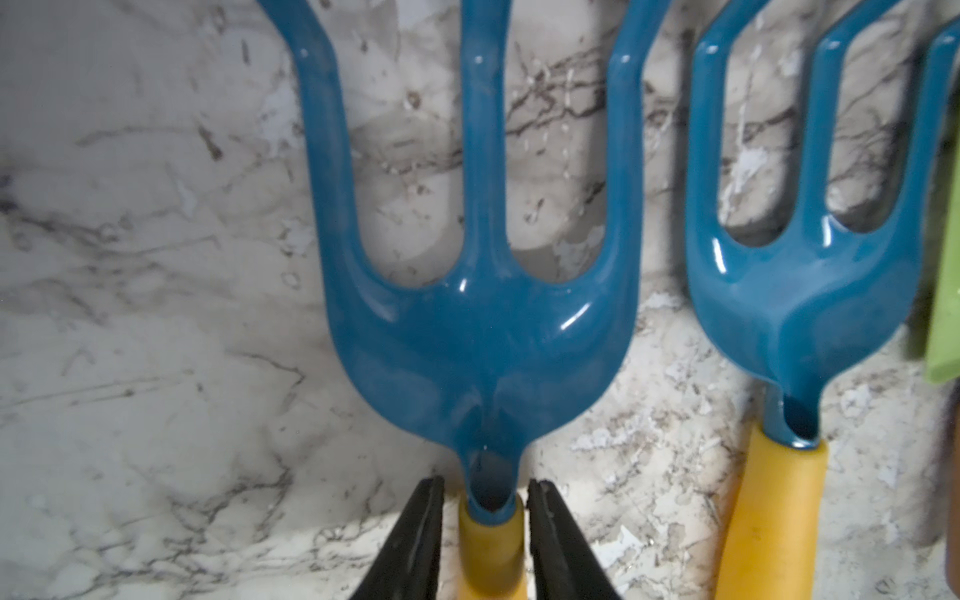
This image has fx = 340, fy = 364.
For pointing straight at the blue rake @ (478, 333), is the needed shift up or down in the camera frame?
up
